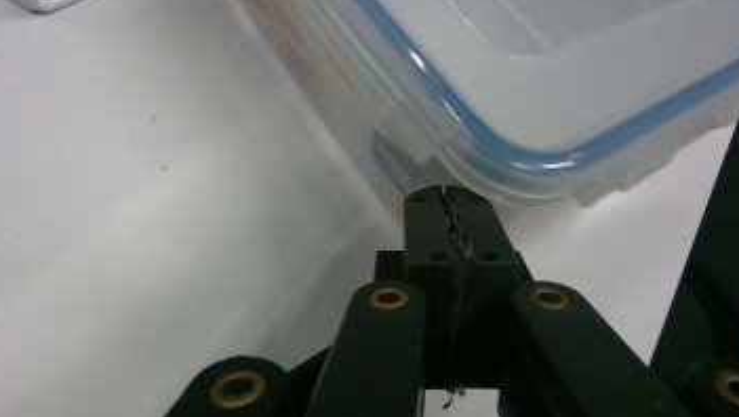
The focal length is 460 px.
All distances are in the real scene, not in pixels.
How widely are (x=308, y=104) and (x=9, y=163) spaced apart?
95 millimetres

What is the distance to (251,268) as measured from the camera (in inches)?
5.44

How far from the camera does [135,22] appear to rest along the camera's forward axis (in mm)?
184

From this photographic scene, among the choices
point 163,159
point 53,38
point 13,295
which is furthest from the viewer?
point 53,38

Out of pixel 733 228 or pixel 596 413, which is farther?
pixel 733 228

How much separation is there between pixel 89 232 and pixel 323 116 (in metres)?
0.083

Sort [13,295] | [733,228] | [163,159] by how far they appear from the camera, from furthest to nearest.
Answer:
[733,228] → [163,159] → [13,295]

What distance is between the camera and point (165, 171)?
15.2 centimetres

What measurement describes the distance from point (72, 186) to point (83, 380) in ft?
0.196

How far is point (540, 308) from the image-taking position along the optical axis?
0.069 metres

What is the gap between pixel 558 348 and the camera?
0.060 meters

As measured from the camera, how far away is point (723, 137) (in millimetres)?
187

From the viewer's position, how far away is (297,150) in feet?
0.529

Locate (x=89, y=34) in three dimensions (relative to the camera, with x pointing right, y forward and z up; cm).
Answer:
(-10.5, 17.8, 6.5)

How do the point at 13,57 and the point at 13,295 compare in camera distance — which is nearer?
the point at 13,295

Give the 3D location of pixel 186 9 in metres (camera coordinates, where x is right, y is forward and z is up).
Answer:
(-0.074, 0.191, 0.081)

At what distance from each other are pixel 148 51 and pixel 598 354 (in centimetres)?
18.2

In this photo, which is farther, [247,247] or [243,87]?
[243,87]

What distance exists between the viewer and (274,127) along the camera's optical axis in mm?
165

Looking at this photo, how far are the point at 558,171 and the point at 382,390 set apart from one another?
0.190 feet

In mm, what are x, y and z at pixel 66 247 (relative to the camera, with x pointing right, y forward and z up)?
(-87, 136, -11)

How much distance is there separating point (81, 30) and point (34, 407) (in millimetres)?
134

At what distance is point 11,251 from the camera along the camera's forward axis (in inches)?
5.28
